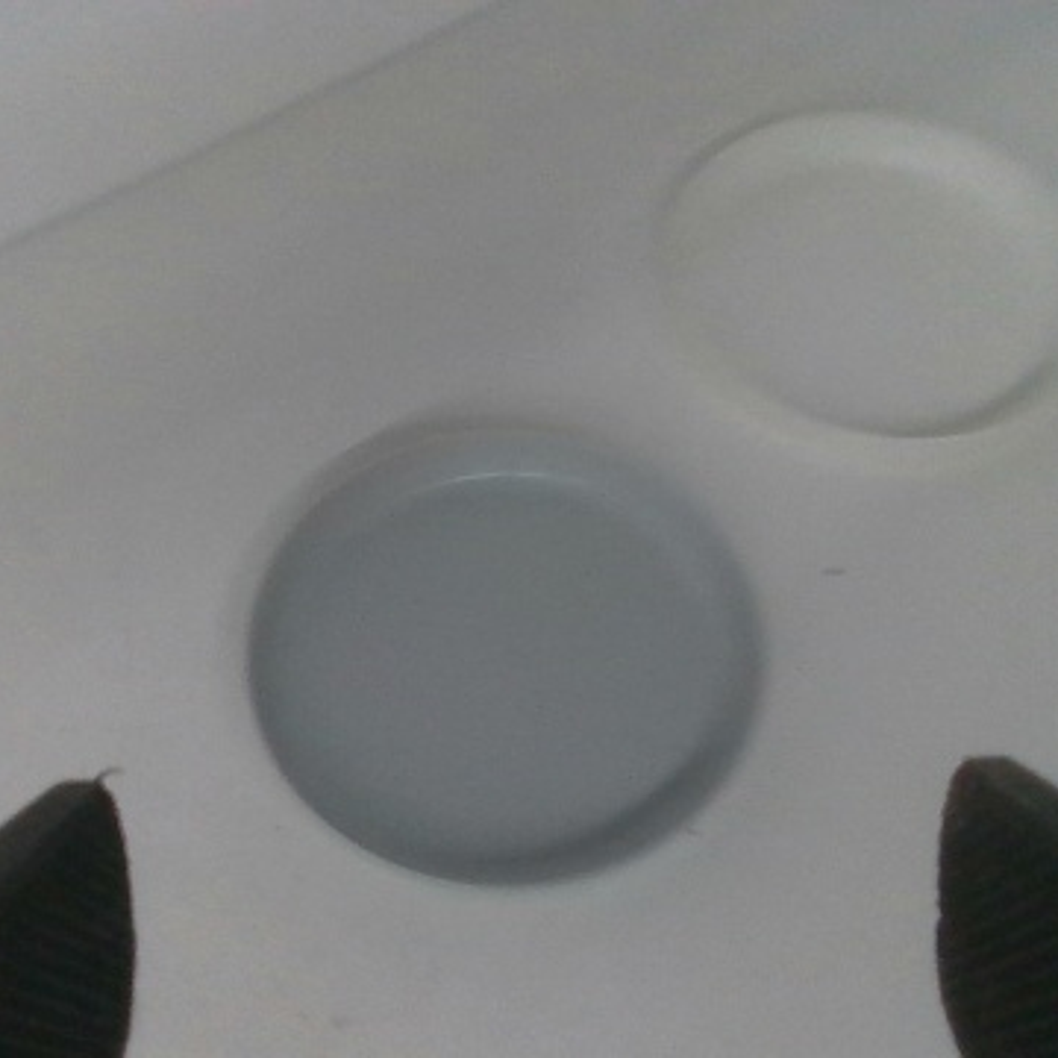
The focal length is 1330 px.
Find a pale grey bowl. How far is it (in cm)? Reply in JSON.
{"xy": [504, 648], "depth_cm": 50.1}
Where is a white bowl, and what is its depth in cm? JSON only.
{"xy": [874, 271], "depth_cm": 60.7}
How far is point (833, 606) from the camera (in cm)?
51.5
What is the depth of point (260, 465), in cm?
54.7
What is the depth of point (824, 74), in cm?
68.1
